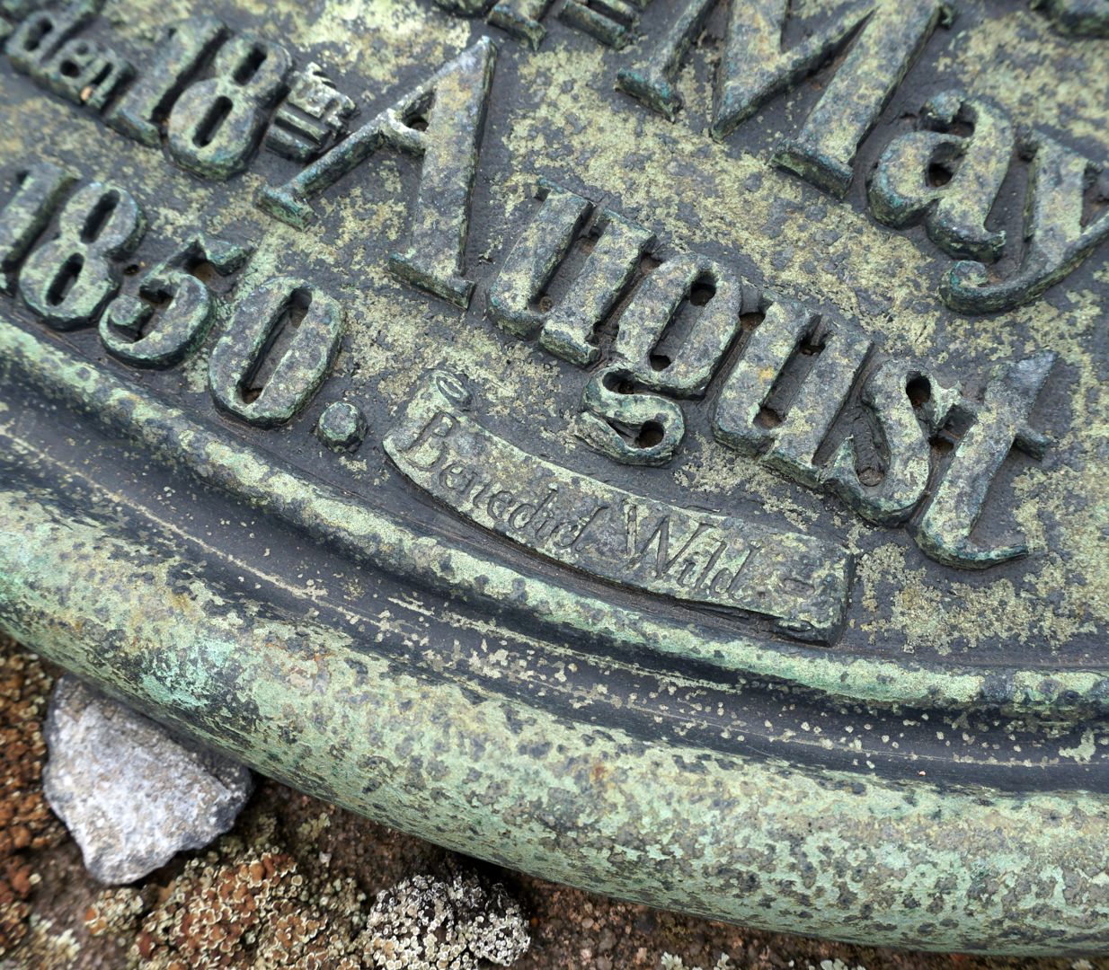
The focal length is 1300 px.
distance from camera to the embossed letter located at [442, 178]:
18.2 cm
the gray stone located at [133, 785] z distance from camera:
18.7 cm
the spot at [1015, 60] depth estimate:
18.3 cm
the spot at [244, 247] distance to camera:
18.4 cm
